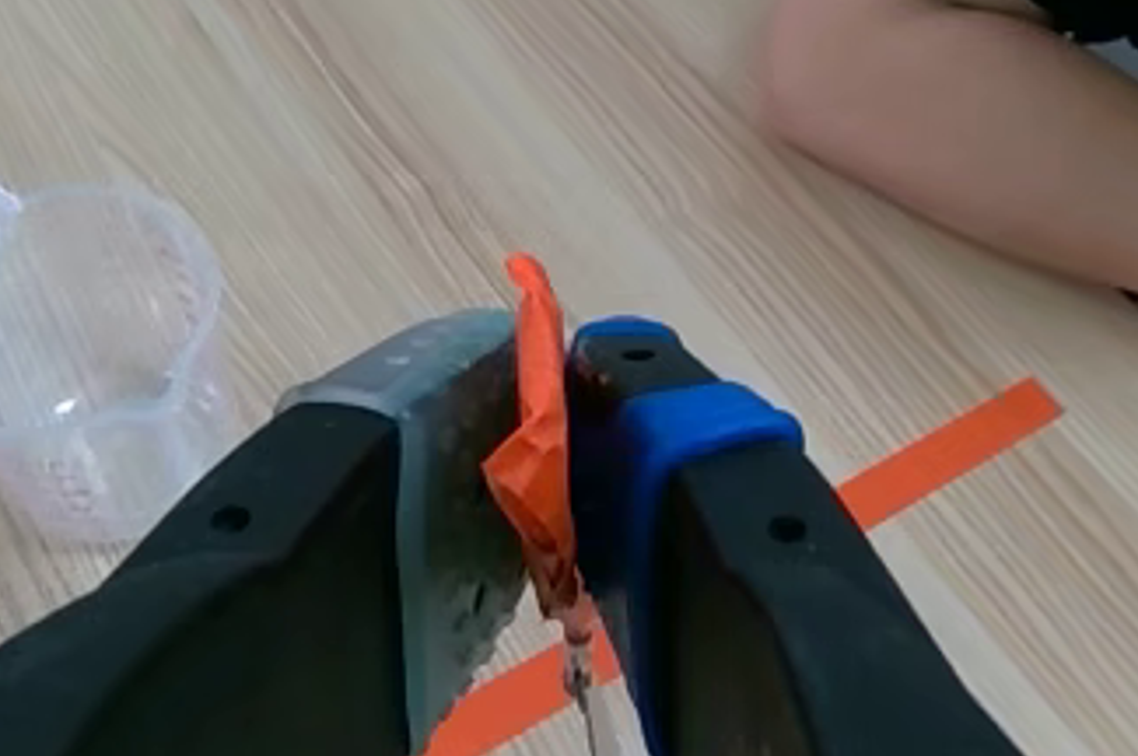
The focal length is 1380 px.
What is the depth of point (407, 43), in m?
0.608
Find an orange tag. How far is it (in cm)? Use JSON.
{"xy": [526, 474], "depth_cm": 11.1}
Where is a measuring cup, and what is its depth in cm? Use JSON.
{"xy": [50, 327], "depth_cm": 45.5}
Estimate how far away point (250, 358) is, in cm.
49.9
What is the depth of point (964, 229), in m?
0.555
